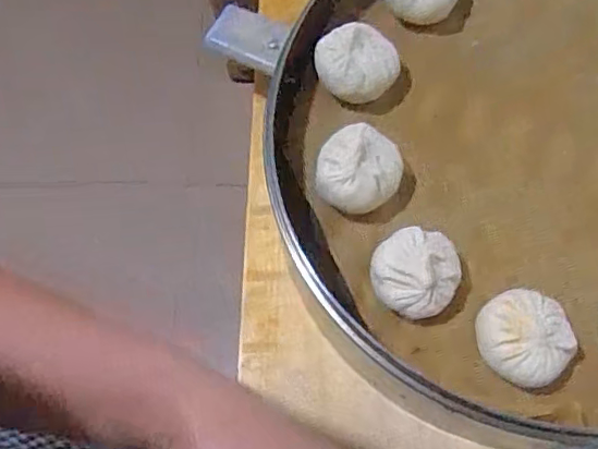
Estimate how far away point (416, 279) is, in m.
0.400
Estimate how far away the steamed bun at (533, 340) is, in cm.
41.1
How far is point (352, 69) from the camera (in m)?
0.453
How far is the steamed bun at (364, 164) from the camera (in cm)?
44.9
